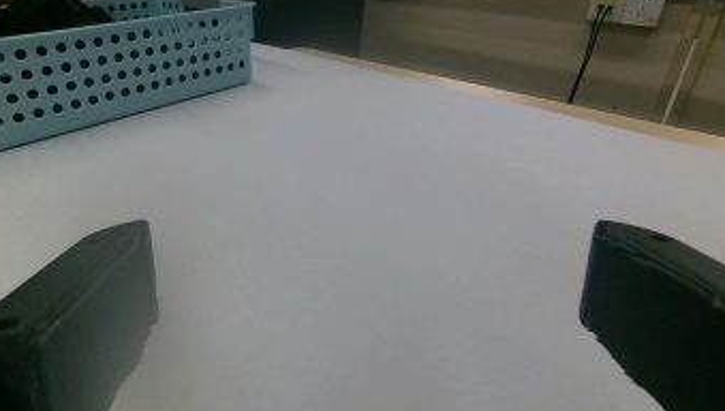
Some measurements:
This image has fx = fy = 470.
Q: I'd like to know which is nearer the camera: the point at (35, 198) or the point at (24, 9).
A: the point at (35, 198)
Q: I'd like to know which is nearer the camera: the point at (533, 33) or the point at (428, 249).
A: the point at (428, 249)
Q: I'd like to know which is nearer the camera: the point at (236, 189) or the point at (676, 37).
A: the point at (236, 189)
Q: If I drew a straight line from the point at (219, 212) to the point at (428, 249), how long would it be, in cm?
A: 13.0 centimeters
